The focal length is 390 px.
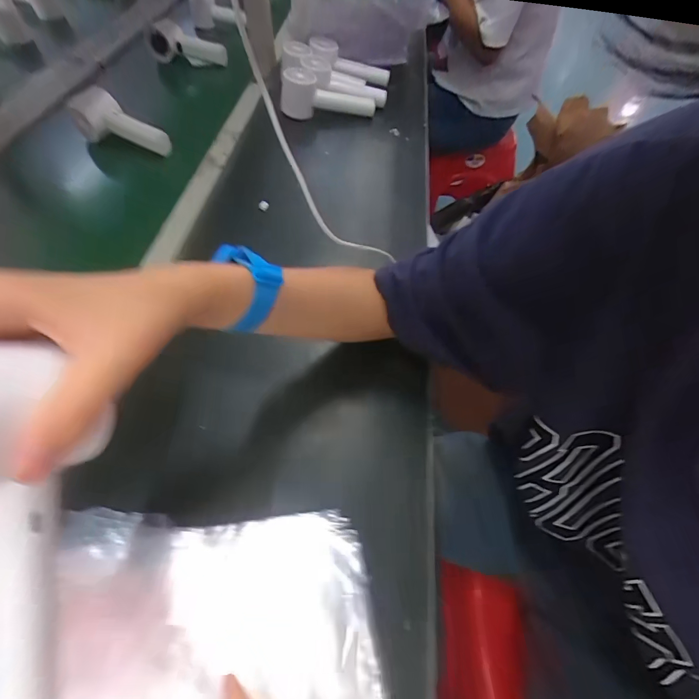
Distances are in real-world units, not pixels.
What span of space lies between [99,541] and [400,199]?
0.715 m

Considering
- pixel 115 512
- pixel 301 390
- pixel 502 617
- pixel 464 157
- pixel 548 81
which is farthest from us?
pixel 464 157

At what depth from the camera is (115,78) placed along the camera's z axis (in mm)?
824

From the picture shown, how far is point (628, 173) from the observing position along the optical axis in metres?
0.203

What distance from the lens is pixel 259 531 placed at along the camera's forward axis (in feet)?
1.013

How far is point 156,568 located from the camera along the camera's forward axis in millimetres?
286

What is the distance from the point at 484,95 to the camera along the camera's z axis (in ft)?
3.213

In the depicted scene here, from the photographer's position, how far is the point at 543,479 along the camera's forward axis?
0.314m

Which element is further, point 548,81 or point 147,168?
point 548,81

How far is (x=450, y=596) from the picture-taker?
23.39 inches

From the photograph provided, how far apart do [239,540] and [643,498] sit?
274 mm

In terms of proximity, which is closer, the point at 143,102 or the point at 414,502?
the point at 414,502

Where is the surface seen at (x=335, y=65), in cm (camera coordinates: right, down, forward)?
(-2.5, -52.4, 71.6)

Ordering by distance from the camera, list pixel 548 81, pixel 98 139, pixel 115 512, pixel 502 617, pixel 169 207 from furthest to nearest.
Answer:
pixel 548 81 → pixel 169 207 → pixel 98 139 → pixel 502 617 → pixel 115 512

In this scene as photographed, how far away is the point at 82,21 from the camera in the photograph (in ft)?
3.166

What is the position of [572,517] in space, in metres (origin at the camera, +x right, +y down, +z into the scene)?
(0.187, 0.141, 0.327)

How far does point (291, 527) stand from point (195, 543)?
0.073 m

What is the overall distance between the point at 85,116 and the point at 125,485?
52.2cm

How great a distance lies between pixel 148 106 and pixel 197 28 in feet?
0.642

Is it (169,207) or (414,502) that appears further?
(169,207)

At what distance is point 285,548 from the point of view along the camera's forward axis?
306 millimetres

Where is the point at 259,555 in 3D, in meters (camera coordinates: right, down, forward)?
(-0.070, 0.160, 0.303)

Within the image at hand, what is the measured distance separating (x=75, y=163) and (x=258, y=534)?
87.4 cm
